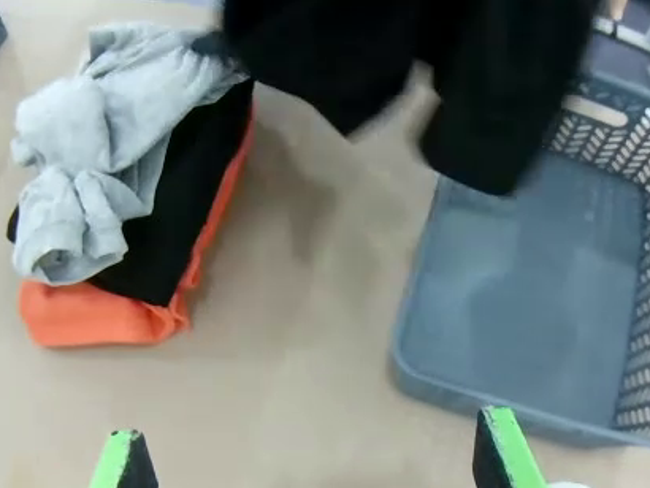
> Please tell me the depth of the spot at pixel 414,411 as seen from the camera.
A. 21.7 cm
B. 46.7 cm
B
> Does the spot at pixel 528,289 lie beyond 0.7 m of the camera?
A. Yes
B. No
B
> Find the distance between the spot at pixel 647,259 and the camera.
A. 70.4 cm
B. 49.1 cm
B
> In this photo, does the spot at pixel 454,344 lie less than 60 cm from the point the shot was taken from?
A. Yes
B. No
A
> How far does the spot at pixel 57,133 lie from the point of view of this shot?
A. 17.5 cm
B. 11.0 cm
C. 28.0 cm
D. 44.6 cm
D
